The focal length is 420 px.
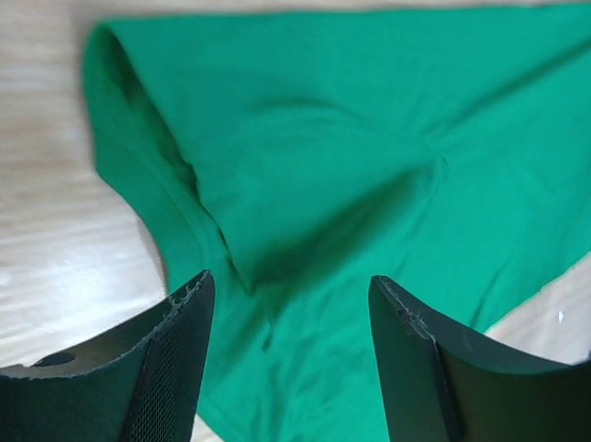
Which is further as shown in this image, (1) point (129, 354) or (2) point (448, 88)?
(2) point (448, 88)

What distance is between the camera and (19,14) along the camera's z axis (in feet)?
0.522

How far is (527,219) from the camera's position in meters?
0.432

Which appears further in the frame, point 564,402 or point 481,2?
point 481,2

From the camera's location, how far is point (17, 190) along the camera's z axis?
173 millimetres

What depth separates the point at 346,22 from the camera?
0.240 m

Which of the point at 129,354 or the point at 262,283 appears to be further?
the point at 262,283

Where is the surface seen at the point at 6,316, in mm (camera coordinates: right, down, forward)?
(-126, 42, 182)

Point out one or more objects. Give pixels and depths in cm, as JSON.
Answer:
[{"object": "emerald green t-shirt", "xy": [388, 152], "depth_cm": 28.3}]

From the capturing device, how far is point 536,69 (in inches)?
14.24

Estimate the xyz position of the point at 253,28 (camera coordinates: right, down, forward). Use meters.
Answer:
(-0.021, -0.096, 0.210)

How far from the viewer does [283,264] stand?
0.257m

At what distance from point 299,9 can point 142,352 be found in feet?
0.661

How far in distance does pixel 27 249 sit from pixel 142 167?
0.060 m

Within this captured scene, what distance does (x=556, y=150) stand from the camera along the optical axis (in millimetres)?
428

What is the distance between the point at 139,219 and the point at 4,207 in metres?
0.054

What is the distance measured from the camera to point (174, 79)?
19.3cm

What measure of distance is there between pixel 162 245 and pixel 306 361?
0.461ft
